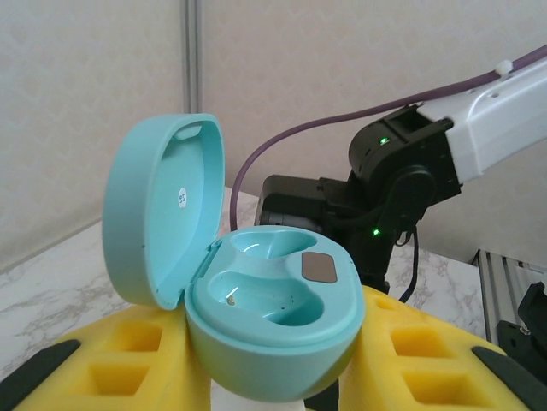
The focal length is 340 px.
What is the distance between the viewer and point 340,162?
0.772m

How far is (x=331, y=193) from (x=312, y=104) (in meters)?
0.512

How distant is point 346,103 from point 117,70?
46.3 centimetres

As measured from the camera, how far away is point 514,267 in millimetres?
667

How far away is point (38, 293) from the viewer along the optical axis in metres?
0.493

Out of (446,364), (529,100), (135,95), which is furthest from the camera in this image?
(135,95)

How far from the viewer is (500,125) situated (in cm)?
23.2

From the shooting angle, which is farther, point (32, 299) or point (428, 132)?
point (32, 299)

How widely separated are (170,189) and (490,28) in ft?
2.227

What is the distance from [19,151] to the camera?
0.518m

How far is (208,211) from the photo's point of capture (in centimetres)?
10.4

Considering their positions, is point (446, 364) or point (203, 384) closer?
point (446, 364)

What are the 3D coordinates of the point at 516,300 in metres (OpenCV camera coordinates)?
(0.433, 0.167, 0.585)

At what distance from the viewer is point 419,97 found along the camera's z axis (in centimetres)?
27.4

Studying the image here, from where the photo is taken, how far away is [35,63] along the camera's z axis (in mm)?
499

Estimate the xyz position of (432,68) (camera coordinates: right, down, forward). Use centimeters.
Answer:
(29.8, -25.2, 61.6)

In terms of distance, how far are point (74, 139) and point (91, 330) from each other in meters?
0.640

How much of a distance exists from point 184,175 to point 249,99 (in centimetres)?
75.8

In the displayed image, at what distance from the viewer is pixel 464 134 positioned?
0.228m

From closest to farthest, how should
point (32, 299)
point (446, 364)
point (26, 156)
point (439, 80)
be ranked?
point (446, 364) → point (32, 299) → point (26, 156) → point (439, 80)

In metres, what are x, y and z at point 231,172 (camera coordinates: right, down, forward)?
(-0.110, -0.090, 0.925)

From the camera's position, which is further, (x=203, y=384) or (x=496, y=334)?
(x=496, y=334)

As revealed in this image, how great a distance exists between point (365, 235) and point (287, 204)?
6.8 centimetres
